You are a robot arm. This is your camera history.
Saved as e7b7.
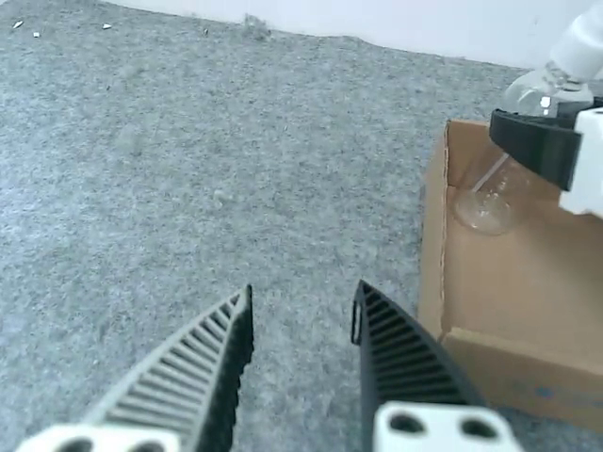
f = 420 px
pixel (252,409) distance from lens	19.2 centimeters
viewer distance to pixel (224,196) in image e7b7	28.7 centimeters
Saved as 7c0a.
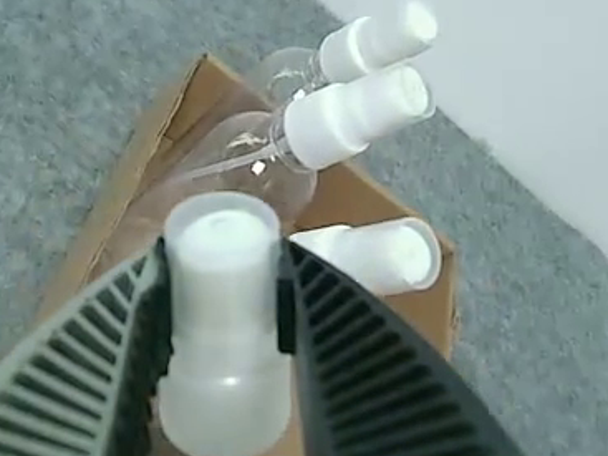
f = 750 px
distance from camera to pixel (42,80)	30.7 centimeters
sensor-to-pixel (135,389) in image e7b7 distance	8.6 centimeters
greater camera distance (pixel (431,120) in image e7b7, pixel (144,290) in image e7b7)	Pixel (431,120) in image e7b7
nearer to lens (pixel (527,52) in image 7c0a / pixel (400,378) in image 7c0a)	Pixel (400,378) in image 7c0a
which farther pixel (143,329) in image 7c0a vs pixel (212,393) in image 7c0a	Pixel (212,393) in image 7c0a
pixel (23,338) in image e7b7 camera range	22.0 centimeters
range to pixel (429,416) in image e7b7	7.5 centimeters
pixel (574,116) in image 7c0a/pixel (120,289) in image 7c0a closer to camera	Pixel (120,289) in image 7c0a
